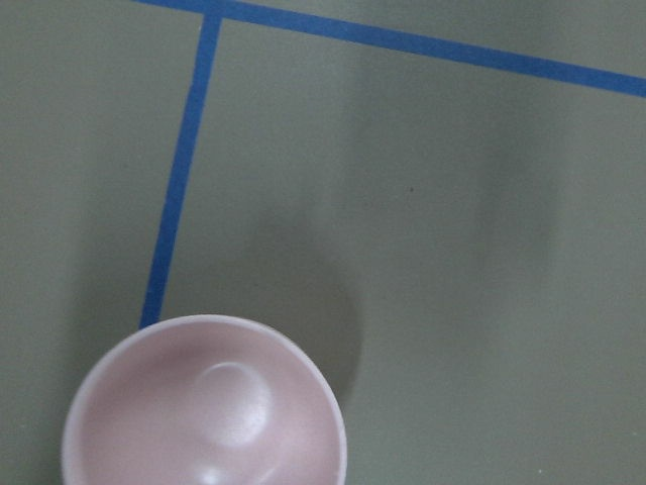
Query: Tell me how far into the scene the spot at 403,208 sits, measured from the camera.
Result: 26.0 centimeters
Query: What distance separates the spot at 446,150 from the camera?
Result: 25.9 centimeters
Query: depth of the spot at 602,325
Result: 26.2 centimeters
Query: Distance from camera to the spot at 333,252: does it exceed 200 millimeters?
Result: Yep
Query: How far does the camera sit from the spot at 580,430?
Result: 26.4 centimeters
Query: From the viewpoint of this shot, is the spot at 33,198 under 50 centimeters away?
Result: Yep
